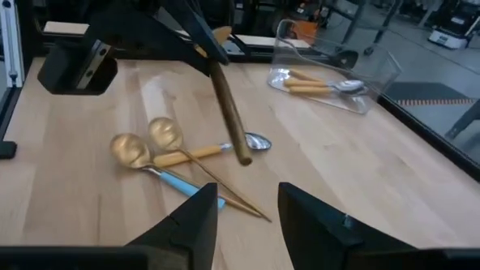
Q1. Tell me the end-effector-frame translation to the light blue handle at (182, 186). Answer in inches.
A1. The fingertips will meet the light blue handle at (182, 186) after a gripper-frame move of 2.4 inches left, 4.0 inches down and 7.3 inches forward.

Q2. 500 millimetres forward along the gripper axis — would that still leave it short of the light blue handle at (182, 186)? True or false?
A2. False.

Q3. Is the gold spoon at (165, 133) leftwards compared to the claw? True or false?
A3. True.

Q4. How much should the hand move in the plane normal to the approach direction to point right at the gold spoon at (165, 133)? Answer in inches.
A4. To center the gold spoon at (165, 133) on the tool axis, the gripper moves 3.5 inches left and 2.0 inches down.

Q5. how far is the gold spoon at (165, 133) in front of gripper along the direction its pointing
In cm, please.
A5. To be level with the gold spoon at (165, 133), the gripper must still advance 24.4 centimetres.

